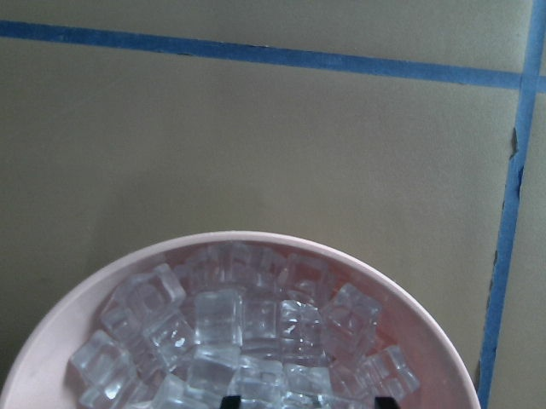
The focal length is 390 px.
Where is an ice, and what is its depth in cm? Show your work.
Pixel: (218, 317)
Endpoints: (218, 290), (218, 343)
Apparent size = 343 - 290 = 53 px
Real size ~ 2.6 cm
Depth = focal length * real size / apparent size = 390 * 2.6 / 53 = 19.1 cm
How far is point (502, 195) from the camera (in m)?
0.25
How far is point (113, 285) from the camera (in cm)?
18.5
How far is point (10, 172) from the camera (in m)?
0.25
